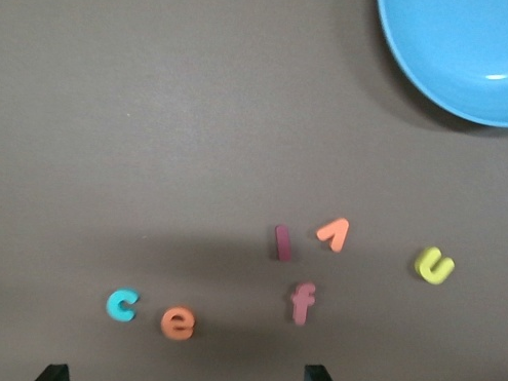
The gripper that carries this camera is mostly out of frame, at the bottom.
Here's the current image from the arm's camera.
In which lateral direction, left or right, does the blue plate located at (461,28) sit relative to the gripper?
Confirmed: right.
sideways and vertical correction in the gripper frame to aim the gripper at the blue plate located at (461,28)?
You'd move 19.4 cm right and 19.3 cm up.
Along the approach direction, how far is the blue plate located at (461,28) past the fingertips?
About 14.4 cm along the axis.
